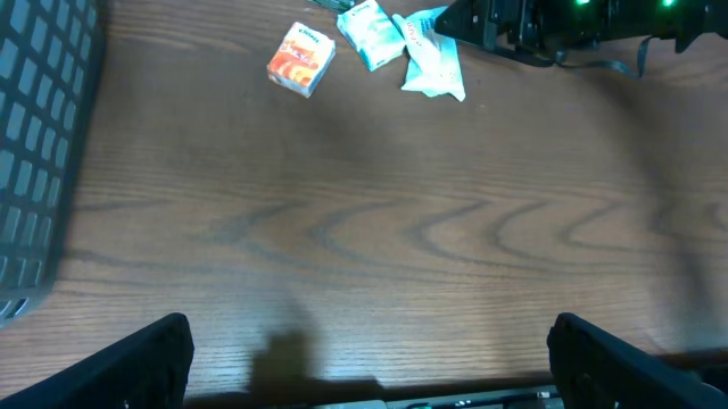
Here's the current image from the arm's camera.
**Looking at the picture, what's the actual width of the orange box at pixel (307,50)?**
About 0.056 meters.

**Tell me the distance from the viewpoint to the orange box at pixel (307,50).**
About 0.421 meters.

